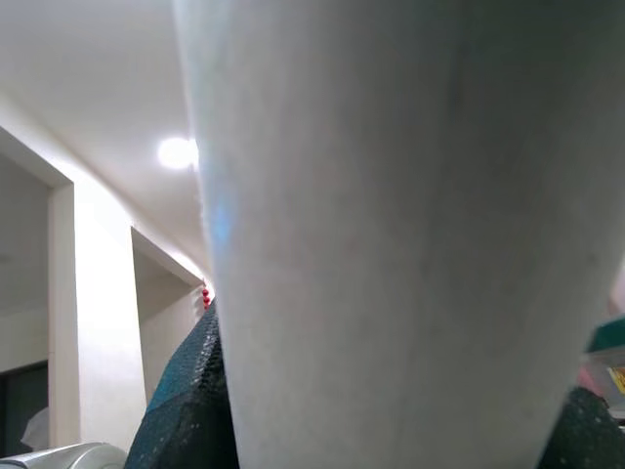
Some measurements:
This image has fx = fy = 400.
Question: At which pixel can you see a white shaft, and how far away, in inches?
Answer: 392,235, 2.0 inches

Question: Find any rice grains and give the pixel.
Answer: I'd need a view that shows the rice grains, and this one doesn't.

